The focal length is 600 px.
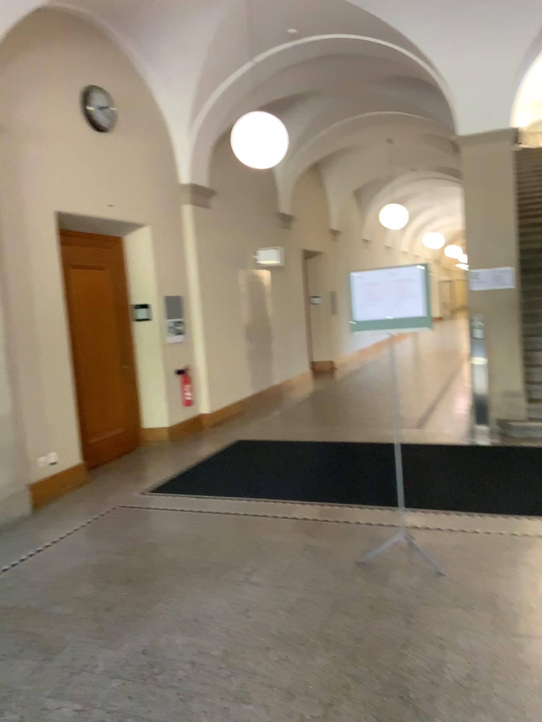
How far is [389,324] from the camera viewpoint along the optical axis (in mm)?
3678

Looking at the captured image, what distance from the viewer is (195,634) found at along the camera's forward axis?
3020mm

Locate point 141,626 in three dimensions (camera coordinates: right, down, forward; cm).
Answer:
(-67, 142, 313)

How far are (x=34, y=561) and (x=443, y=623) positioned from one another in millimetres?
2667

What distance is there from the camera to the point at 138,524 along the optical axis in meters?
4.57

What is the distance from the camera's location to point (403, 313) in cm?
361

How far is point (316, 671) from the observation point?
2666 millimetres

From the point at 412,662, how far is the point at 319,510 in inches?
77.4

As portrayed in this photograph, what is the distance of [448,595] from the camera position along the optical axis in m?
3.22

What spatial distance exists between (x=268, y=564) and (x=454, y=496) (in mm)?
1716

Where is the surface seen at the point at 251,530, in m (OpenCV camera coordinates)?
(-0.13, 1.27, 4.33)

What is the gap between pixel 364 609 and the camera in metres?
3.14

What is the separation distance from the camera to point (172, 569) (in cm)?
377

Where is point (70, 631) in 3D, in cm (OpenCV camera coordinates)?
(-103, 144, 313)

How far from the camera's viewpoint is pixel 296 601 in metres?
3.28
